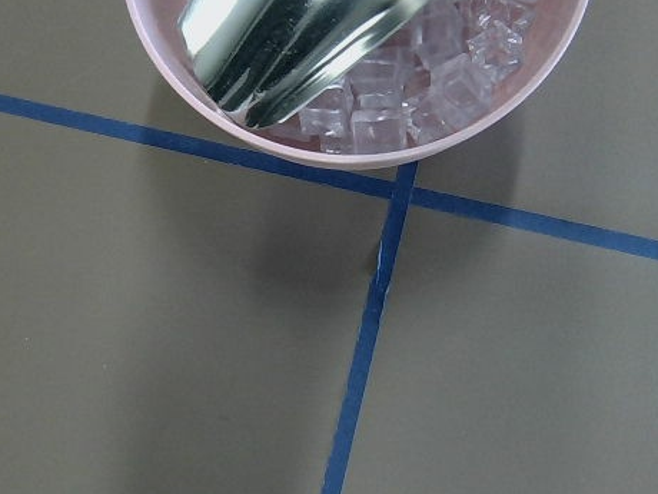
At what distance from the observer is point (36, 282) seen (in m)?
0.361

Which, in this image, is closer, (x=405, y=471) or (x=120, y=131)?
(x=405, y=471)

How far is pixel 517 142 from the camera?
1.203 feet

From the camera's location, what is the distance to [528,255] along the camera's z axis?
35.8 centimetres

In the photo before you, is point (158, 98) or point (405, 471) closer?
point (405, 471)

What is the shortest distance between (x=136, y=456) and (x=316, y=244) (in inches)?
5.83

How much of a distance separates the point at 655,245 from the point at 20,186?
35.0 cm

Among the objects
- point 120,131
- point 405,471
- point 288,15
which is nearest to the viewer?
point 288,15

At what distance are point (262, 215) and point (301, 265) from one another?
35 mm

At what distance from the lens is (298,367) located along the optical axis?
1.153 feet

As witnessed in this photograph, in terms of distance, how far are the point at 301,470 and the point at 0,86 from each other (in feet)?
0.903

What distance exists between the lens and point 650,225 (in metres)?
0.359

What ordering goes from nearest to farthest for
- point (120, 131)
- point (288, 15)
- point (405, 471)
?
point (288, 15), point (405, 471), point (120, 131)

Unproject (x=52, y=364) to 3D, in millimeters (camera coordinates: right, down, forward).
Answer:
(-150, 64, 354)

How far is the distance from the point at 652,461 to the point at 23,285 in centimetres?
34.7

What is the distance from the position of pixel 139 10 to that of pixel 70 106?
0.381 ft

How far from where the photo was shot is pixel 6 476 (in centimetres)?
34.6

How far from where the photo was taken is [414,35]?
1.063ft

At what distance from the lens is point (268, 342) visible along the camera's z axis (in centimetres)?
35.4

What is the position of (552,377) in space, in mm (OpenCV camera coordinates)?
(117, 68, 348)

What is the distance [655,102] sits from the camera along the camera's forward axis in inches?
14.51

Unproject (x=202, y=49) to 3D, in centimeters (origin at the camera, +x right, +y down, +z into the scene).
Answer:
(-5.9, -9.2, 30.8)
